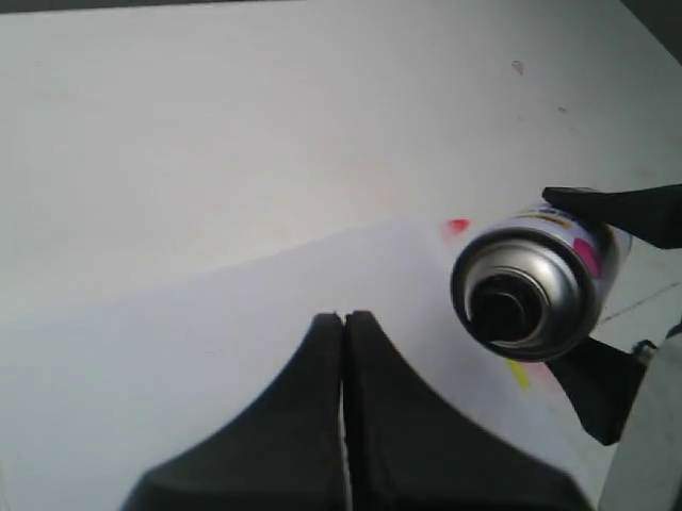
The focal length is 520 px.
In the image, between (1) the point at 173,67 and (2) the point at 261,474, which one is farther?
(1) the point at 173,67

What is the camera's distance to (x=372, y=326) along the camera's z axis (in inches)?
4.26

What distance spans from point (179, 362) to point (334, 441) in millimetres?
272

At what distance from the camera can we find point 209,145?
1.340 feet

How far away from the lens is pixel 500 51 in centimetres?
59.8

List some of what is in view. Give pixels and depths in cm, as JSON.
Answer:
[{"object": "paper", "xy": [213, 351], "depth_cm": 32.6}, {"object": "spray can", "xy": [529, 286], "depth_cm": 21.9}]

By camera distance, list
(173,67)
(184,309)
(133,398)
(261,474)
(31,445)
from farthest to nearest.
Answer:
1. (173,67)
2. (184,309)
3. (133,398)
4. (31,445)
5. (261,474)

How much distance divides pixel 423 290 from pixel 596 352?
163 millimetres

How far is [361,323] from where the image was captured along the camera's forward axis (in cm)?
11.0

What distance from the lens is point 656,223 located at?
0.223m

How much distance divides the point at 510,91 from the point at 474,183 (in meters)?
0.153

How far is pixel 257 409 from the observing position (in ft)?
0.249

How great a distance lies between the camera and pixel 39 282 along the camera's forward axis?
31.5 cm

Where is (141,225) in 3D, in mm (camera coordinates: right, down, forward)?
(-133, -5, 355)

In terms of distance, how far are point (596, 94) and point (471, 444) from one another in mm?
638

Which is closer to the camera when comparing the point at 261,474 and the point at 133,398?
the point at 261,474

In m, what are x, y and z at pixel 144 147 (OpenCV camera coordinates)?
(-0.144, -0.062, 0.389)

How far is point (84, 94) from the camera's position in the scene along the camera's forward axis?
397 millimetres
